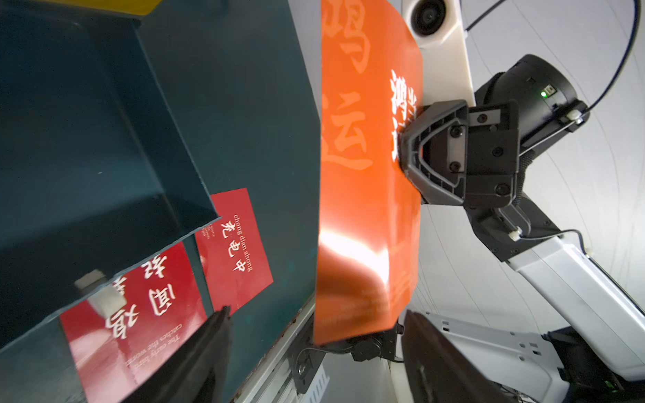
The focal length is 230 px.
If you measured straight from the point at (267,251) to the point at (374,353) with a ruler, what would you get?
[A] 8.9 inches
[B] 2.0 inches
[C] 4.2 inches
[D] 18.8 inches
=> [A]
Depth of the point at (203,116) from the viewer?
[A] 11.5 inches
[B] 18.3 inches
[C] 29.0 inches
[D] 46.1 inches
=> [A]
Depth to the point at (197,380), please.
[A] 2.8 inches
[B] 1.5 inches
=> [A]
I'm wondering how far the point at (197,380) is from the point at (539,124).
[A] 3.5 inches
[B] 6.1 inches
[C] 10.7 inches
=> [C]
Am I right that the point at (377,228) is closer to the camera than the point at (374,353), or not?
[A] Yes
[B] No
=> [A]
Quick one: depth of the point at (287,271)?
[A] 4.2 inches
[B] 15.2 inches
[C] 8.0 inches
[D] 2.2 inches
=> [B]
